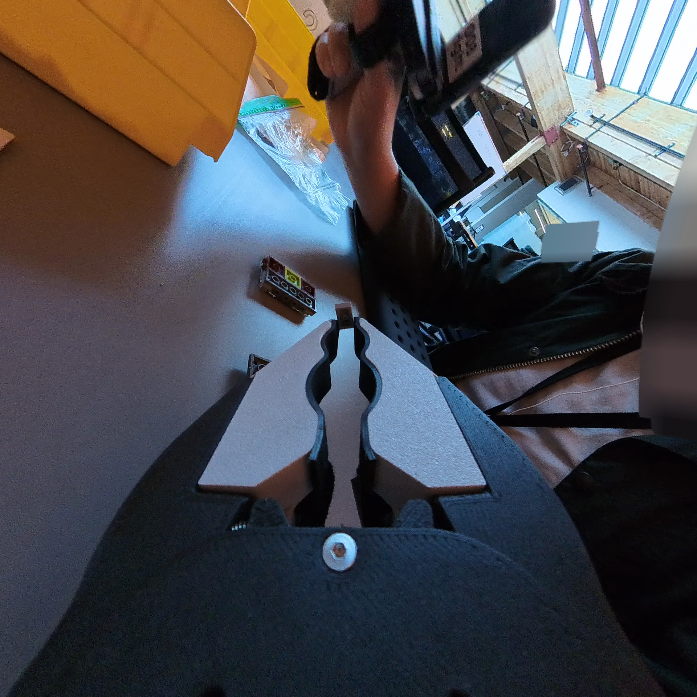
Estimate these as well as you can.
Query: How far from the camera would you say the surface at x=240, y=460 is?
[A] 7.0 centimeters
[B] 3.8 centimeters
Result: A
Query: Is the surface at x=343, y=408 out past 50 centimeters from the camera?
[A] No
[B] Yes
Result: A
Query: Report the depth value at the surface at x=455, y=81.
[A] 48.9 centimeters
[B] 26.1 centimeters
Result: B
Query: Could you work out the distance between the surface at x=343, y=408 and the surface at x=455, y=81?
[A] 30.4 centimeters
[B] 19.0 centimeters
Result: A
Query: Figure out the depth difference between the surface at x=3, y=47 and the closer surface at x=52, y=300
[A] 3.4 centimeters
[B] 1.3 centimeters
[C] 0.9 centimeters
[D] 2.1 centimeters
Result: A
Query: What's the distance from my viewpoint to the surface at x=224, y=64?
[A] 7.5 centimeters
[B] 16.4 centimeters
Result: B
